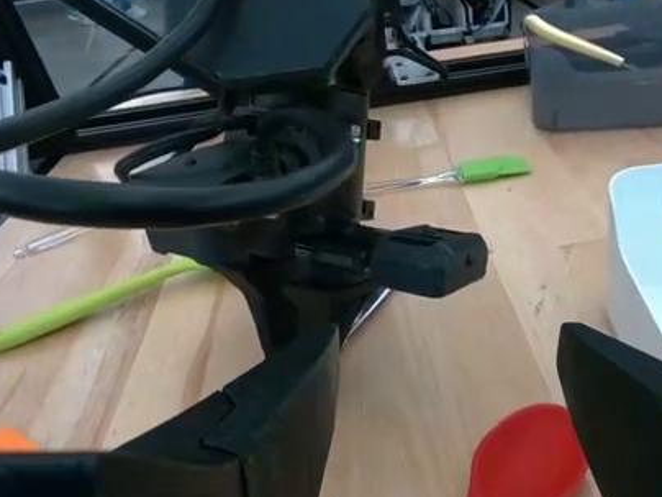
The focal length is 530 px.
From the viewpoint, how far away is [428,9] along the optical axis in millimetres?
2117

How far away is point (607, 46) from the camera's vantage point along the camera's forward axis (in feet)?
1.90

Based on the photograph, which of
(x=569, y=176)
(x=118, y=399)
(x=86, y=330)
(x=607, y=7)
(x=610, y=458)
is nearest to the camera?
(x=610, y=458)

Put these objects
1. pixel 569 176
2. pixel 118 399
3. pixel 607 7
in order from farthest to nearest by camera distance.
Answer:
pixel 607 7, pixel 569 176, pixel 118 399

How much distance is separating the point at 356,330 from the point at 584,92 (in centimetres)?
31.1

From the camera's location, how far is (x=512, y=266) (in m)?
0.34

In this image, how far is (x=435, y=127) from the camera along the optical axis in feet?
1.78

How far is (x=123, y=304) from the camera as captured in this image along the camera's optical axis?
0.39m

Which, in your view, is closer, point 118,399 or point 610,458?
point 610,458

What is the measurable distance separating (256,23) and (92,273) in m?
0.31

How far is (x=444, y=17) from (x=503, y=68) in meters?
1.72

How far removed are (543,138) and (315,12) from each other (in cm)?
37.0

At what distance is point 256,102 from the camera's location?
0.628 ft

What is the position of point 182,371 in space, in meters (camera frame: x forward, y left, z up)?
(0.325, 0.086, -0.073)

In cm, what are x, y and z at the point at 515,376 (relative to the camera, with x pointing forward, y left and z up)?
(27.1, -9.8, -6.8)

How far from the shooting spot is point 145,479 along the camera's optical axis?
4.2 centimetres

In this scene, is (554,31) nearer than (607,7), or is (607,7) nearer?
(554,31)

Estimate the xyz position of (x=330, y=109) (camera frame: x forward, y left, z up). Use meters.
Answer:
(0.201, 0.000, 0.052)

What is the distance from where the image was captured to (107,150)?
2.094 ft

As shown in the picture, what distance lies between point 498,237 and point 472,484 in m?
0.20

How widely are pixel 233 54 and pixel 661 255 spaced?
253 millimetres

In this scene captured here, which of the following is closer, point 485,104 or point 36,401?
point 36,401

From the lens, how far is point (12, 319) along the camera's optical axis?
1.314ft
